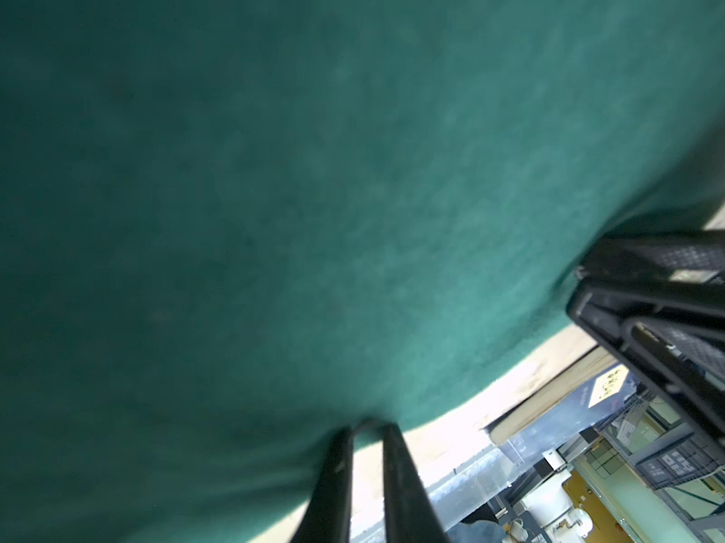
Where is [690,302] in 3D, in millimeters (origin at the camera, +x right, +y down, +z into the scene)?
(80, 7, 72)

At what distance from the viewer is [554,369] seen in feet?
0.66

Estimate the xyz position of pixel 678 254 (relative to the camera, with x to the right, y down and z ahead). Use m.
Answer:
(0.091, -0.005, 0.086)

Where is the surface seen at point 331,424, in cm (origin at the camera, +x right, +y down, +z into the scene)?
(-1.0, 4.4, 9.5)

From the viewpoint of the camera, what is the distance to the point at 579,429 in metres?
0.33

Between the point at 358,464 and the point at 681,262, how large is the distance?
0.468ft

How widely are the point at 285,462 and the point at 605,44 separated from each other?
0.12m

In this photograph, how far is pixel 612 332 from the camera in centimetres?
8.9

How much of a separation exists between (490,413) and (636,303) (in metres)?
0.14

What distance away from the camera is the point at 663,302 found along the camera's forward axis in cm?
7.6

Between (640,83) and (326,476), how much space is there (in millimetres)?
97

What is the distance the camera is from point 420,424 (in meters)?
0.14

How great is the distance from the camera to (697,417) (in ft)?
0.28

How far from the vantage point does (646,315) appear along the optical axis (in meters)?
0.08

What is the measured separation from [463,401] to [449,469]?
0.455ft

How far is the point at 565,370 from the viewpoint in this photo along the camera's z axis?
8.58 inches

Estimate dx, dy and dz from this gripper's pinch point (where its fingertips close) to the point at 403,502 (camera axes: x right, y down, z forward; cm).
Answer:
(0.8, -0.3, -3.1)

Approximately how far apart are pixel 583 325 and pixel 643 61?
0.221ft

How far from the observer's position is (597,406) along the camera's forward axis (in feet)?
0.95

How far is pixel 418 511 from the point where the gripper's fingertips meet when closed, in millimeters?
35
